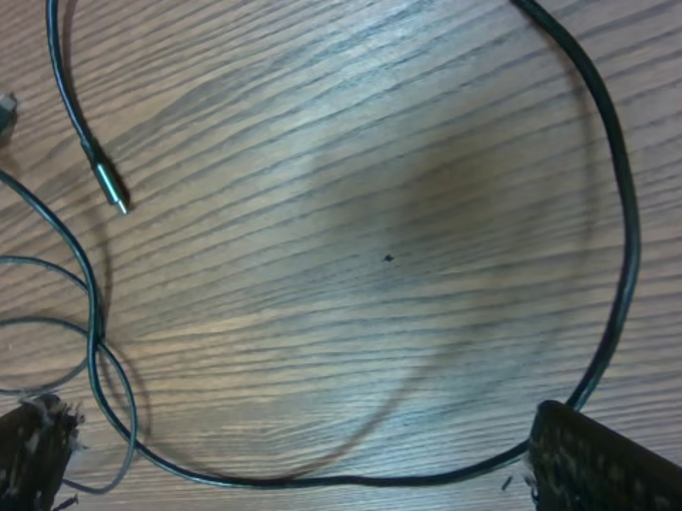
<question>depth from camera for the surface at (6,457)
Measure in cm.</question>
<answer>Close to 6.8 cm.</answer>
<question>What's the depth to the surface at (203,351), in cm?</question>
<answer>I'd say 26.4 cm.</answer>
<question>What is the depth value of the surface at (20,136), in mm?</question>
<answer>Around 240 mm.</answer>
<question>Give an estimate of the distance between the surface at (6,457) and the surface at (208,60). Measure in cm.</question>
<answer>Straight line: 19.2 cm.</answer>
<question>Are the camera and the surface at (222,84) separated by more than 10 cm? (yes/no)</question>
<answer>yes</answer>
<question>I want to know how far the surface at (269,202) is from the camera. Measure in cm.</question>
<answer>Roughly 23.1 cm.</answer>
